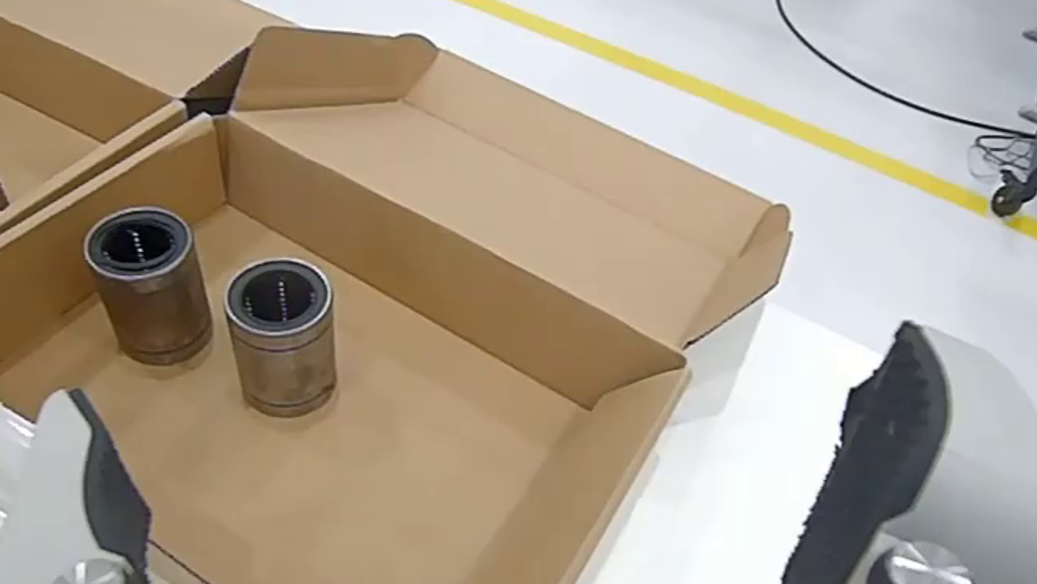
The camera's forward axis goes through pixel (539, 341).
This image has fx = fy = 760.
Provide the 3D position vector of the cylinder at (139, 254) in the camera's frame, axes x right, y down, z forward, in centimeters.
(-20.0, -4.9, 39.8)
